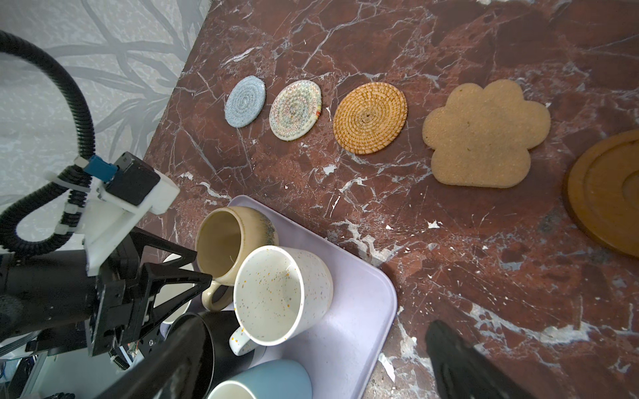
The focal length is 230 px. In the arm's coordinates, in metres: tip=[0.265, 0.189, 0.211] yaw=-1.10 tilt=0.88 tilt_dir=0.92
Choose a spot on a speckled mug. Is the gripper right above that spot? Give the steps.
Speckled mug: at (283, 294)
Going straight down, the gripper lands at: (386, 294)
Gap right in the picture ≈ -0.142 m
Gap up in the picture ≈ -0.003 m
Picture right, in the arm's axes = (cos(yaw), sin(yaw)) = (cos(-1.10), sin(-1.10)) = (0.454, -0.891)
Picture up, in the arm's axes = (-sin(yaw), cos(yaw)) = (0.891, 0.454)
Move = gap right * picture right + gap up * picture up = -0.142 * (0.454, -0.891) + (-0.003) * (0.891, 0.454) = (-0.067, 0.125) m
Goal = tip + move = (0.265, 0.189) + (-0.067, 0.125) = (0.198, 0.314) m
Distance to move = sqrt((-0.067)^2 + 0.125^2) = 0.142 m
Lined up (within 0.02 m)? 0.142 >= 0.02, so no
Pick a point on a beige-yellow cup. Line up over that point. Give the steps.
Beige-yellow cup: at (227, 250)
Going straight down, the gripper lands at: (386, 294)
Gap right in the picture ≈ -0.213 m
Gap up in the picture ≈ 0.055 m
Picture right, in the arm's axes = (cos(yaw), sin(yaw)) = (cos(-1.10), sin(-1.10)) = (0.454, -0.891)
Picture up, in the arm's axes = (-sin(yaw), cos(yaw)) = (0.891, 0.454)
Move = gap right * picture right + gap up * picture up = -0.213 * (0.454, -0.891) + 0.055 * (0.891, 0.454) = (-0.048, 0.215) m
Goal = tip + move = (0.265, 0.189) + (-0.048, 0.215) = (0.217, 0.404) m
Distance to move = sqrt((-0.048)^2 + 0.215^2) = 0.220 m
Lined up already (within 0.02 m)? 0.220 >= 0.02, so no
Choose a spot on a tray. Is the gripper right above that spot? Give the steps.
Tray: at (335, 349)
Going straight down, the gripper lands at: (386, 294)
Gap right in the picture ≈ -0.067 m
Gap up in the picture ≈ -0.060 m
Picture right, in the arm's axes = (cos(yaw), sin(yaw)) = (cos(-1.10), sin(-1.10)) = (0.454, -0.891)
Picture up, in the arm's axes = (-sin(yaw), cos(yaw)) = (0.891, 0.454)
Move = gap right * picture right + gap up * picture up = -0.067 * (0.454, -0.891) + (-0.060) * (0.891, 0.454) = (-0.084, 0.032) m
Goal = tip + move = (0.265, 0.189) + (-0.084, 0.032) = (0.181, 0.221) m
Distance to move = sqrt((-0.084)^2 + 0.032^2) = 0.090 m
Lined up (within 0.02 m)? 0.090 >= 0.02, so no
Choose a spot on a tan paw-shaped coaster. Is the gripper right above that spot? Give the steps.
Tan paw-shaped coaster: at (480, 133)
Going straight down, the gripper lands at: (386, 294)
Gap right in the picture ≈ 0.121 m
Gap up in the picture ≈ 0.164 m
Picture right, in the arm's axes = (cos(yaw), sin(yaw)) = (cos(-1.10), sin(-1.10)) = (0.454, -0.891)
Picture up, in the arm's axes = (-sin(yaw), cos(yaw)) = (0.891, 0.454)
Move = gap right * picture right + gap up * picture up = 0.121 * (0.454, -0.891) + 0.164 * (0.891, 0.454) = (0.201, -0.033) m
Goal = tip + move = (0.265, 0.189) + (0.201, -0.033) = (0.466, 0.156) m
Distance to move = sqrt(0.201^2 + (-0.033)^2) = 0.204 m
Lined up (within 0.02 m)? 0.204 >= 0.02, so no
